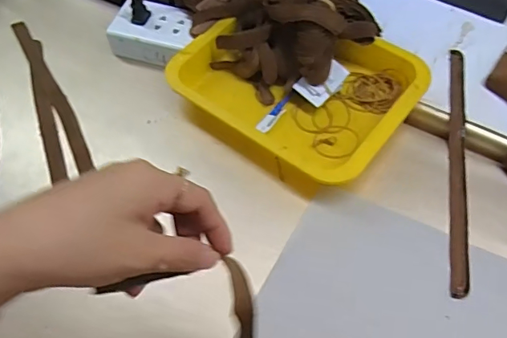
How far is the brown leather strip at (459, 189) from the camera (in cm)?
52.7
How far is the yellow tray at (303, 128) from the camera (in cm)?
55.3
